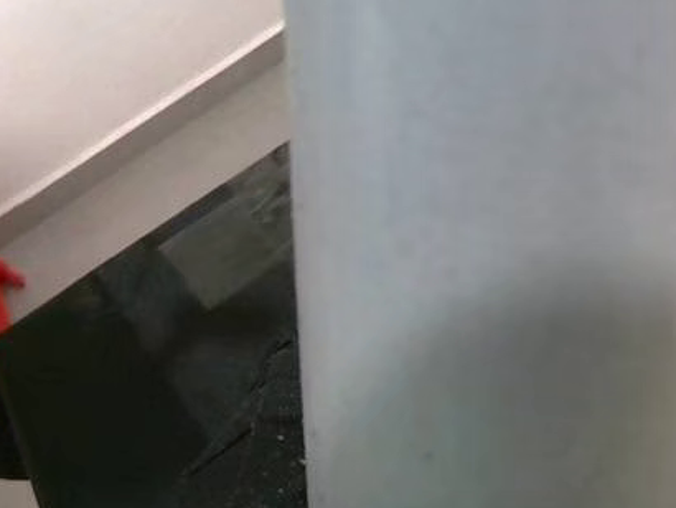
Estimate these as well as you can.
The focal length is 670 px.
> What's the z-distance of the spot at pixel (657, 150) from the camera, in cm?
4.1
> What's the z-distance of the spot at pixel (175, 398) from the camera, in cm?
31.8
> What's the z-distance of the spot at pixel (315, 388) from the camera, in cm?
5.6
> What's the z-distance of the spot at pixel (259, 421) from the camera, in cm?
7.3
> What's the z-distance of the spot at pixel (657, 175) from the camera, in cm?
4.1
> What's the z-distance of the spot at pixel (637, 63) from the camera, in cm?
3.9
